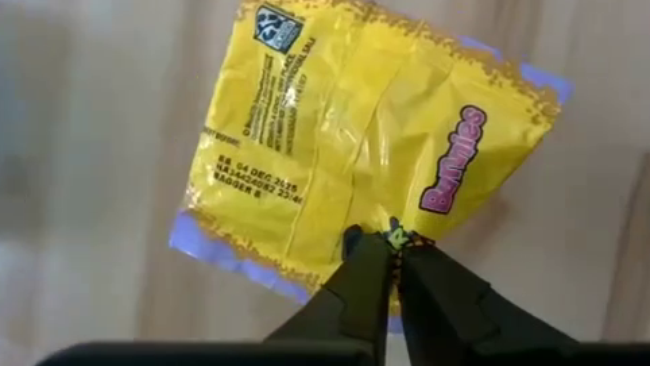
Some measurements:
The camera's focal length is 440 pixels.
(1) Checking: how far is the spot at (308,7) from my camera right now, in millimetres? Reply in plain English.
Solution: The camera is separated from the spot at (308,7) by 101 millimetres.
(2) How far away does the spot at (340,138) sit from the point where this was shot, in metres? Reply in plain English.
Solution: The spot at (340,138) has a depth from the camera of 0.101 metres.
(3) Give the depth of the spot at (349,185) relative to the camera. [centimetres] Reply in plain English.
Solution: Seen from the camera, the spot at (349,185) lies at a depth of 10.3 centimetres.
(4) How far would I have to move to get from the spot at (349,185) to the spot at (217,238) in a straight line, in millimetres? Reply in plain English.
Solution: A straight line from the spot at (349,185) to the spot at (217,238) would be 40 millimetres long.
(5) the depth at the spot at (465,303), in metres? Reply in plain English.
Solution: In camera coordinates, the spot at (465,303) has a depth of 0.067 metres.
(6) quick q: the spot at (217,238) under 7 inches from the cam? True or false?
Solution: true
